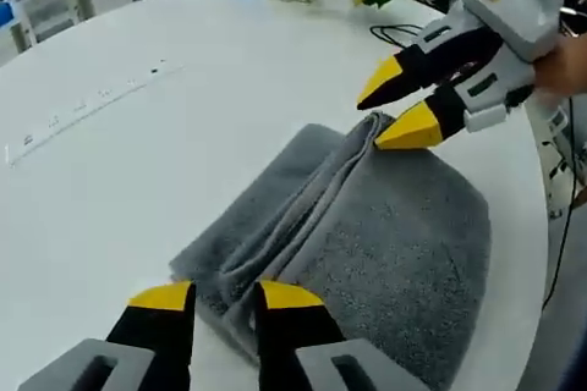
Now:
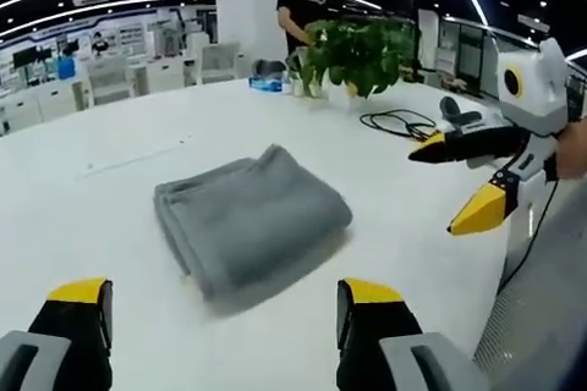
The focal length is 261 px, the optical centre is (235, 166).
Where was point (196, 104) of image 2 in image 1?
[158, 18]
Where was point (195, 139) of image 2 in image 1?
[171, 65]
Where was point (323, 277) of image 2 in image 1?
hidden
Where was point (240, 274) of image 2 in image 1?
hidden
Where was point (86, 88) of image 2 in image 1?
[26, 28]
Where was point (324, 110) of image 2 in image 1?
[321, 18]
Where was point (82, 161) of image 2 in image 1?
[18, 132]
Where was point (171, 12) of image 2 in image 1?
out of view
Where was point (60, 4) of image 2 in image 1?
out of view
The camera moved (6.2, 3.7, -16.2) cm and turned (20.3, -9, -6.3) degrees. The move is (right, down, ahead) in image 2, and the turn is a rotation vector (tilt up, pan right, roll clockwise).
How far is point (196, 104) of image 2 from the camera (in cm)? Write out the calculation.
Match in image 1: (158, 18)
Lens distortion: too large to triangulate
Depth by eye ≈ 83.4 cm
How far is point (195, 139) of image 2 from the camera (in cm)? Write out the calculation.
Match in image 1: (171, 65)
Lens distortion: too large to triangulate
Depth by eye ≈ 55.9 cm
